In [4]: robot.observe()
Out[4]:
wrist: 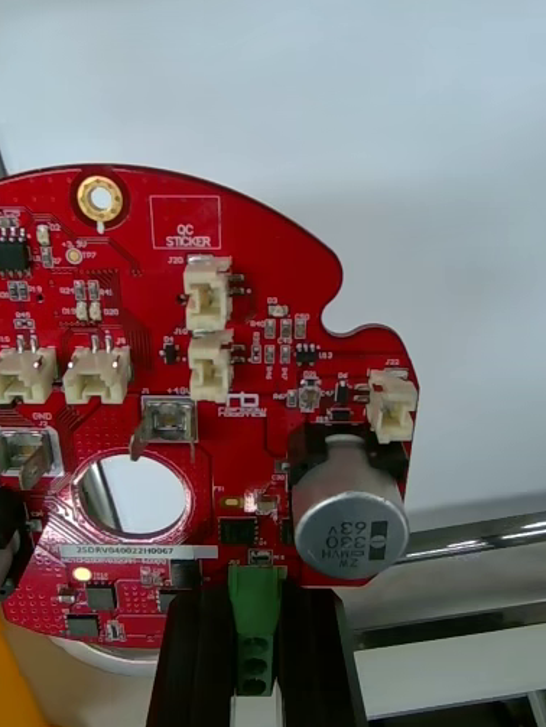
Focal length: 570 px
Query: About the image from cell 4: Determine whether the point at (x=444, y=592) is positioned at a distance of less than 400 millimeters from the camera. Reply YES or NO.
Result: YES.
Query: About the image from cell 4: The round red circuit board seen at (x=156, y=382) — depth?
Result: 93 millimeters.
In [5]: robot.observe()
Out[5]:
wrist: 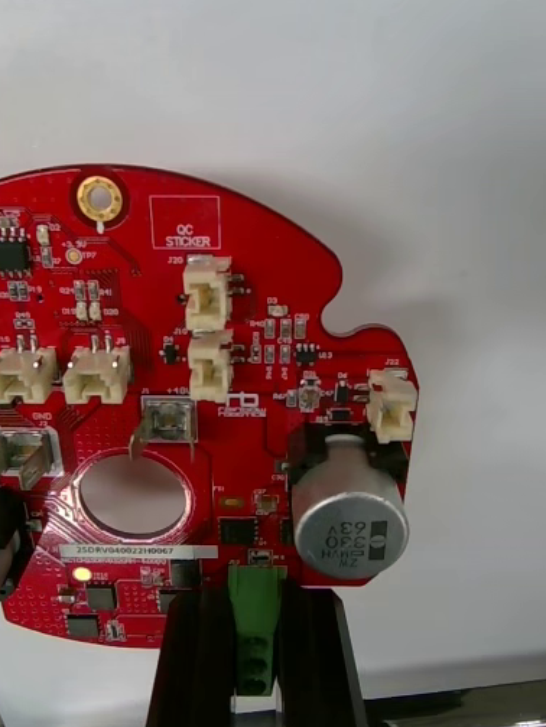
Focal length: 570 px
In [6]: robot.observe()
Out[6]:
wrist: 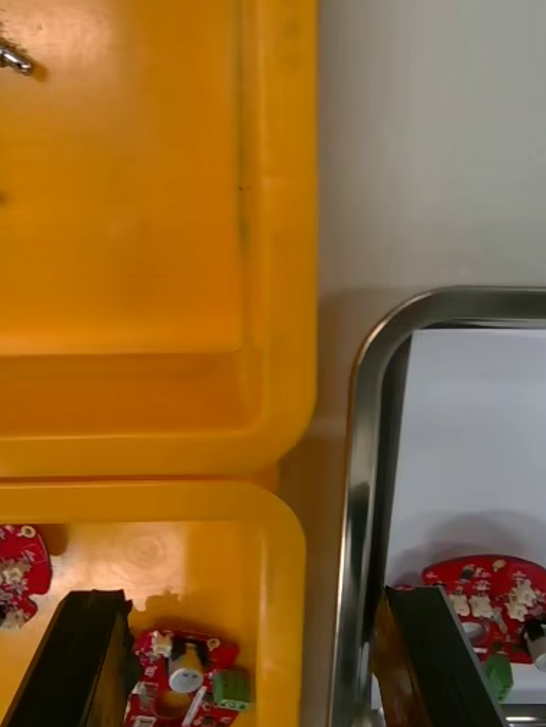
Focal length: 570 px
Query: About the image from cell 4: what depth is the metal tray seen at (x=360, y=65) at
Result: 148 millimeters.
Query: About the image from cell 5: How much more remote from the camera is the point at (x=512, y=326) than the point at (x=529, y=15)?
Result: 23 millimeters.
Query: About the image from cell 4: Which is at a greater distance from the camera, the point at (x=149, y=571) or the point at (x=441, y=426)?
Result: The point at (x=441, y=426).
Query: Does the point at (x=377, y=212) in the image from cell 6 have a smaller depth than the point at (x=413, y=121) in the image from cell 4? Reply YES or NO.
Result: NO.
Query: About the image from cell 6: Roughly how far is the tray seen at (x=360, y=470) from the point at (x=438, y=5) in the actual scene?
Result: 178 millimeters.
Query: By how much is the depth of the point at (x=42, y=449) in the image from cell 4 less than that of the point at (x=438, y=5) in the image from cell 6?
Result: 106 millimeters.
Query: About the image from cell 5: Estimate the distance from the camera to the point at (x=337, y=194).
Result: 99 millimeters.
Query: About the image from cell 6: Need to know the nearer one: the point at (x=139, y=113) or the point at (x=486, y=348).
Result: The point at (x=139, y=113).
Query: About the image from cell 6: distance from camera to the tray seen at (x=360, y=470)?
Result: 228 millimeters.
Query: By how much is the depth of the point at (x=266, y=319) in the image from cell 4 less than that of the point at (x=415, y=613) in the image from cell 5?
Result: 54 millimeters.
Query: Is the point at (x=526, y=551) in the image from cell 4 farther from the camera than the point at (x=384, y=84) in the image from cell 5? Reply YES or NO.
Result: YES.
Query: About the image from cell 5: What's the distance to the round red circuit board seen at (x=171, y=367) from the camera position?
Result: 92 millimeters.
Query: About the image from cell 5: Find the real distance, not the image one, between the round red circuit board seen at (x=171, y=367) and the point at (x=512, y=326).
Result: 66 millimeters.
